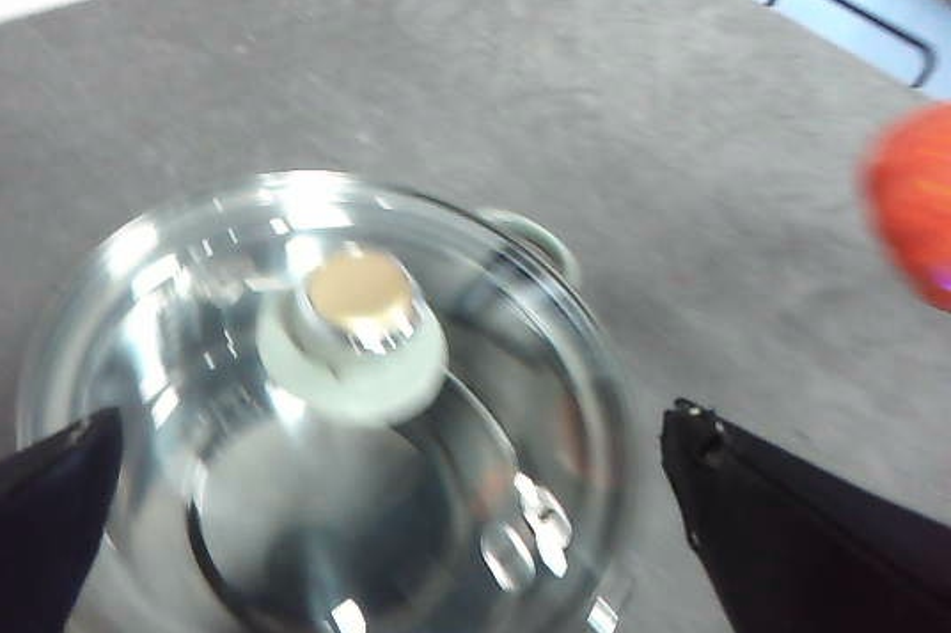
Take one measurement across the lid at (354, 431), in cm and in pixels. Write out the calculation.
Actual size ≈ 23.8 cm
Edges: (20, 429), (623, 433)
Size in the image = √((623 - 20)² + (433 - 429)²) = 603 px
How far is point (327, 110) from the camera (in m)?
0.677
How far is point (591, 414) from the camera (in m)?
0.353
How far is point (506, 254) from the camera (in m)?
0.402
